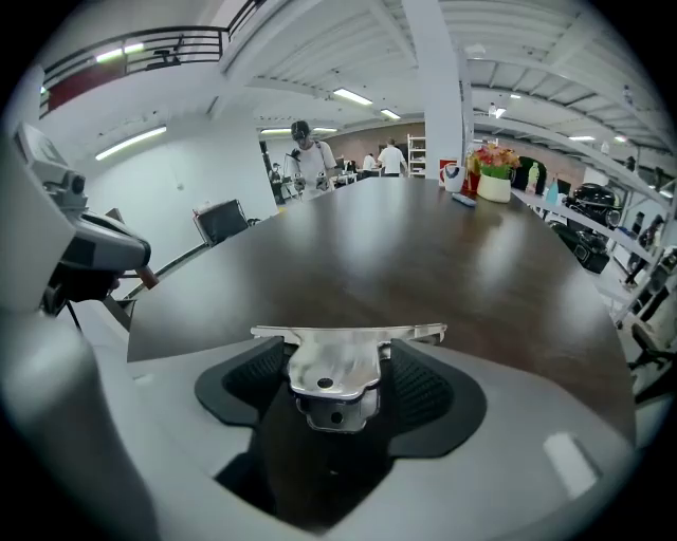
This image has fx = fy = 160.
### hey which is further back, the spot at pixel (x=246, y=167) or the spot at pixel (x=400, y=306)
the spot at pixel (x=246, y=167)

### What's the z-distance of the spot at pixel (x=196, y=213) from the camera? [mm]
2175 mm

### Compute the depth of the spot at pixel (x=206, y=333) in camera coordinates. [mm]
151 mm

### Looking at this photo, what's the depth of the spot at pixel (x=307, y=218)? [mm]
414 mm

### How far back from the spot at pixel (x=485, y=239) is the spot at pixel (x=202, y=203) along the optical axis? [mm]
2134 mm

